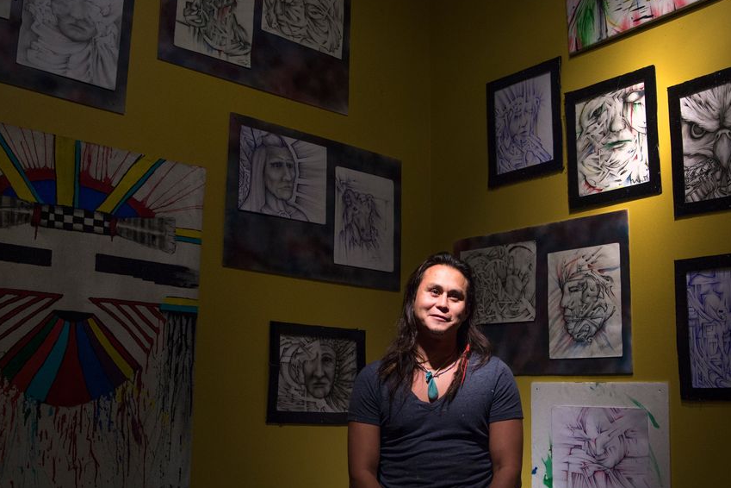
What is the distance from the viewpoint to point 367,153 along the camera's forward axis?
3.54 metres

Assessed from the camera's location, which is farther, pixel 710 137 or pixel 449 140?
pixel 449 140

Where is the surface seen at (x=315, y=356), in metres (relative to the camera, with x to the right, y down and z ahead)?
(-0.21, 0.46, 3.17)

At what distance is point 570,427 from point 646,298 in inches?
22.8

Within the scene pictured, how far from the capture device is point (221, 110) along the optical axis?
3.07m

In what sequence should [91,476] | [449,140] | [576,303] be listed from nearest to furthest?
[91,476]
[576,303]
[449,140]

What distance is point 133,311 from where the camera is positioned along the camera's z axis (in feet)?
8.73

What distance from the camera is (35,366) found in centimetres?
245

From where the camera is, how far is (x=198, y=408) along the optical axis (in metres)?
2.80

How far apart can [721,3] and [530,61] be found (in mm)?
865

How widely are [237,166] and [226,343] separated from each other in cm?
70

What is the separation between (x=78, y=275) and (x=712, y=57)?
232cm

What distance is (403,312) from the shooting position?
277 cm

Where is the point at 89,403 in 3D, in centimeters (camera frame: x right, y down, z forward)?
(-90, 52, 253)

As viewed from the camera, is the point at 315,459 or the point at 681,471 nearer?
the point at 681,471

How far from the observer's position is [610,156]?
2992mm

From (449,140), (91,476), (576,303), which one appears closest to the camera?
(91,476)

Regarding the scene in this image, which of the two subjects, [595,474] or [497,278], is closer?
[595,474]

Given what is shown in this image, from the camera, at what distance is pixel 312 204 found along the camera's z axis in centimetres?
328

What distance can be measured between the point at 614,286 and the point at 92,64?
2059mm

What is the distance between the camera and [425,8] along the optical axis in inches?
158

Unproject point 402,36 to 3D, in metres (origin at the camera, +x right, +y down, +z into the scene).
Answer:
(0.19, -1.02, 3.85)

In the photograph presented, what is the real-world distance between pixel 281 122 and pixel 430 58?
42.6 inches
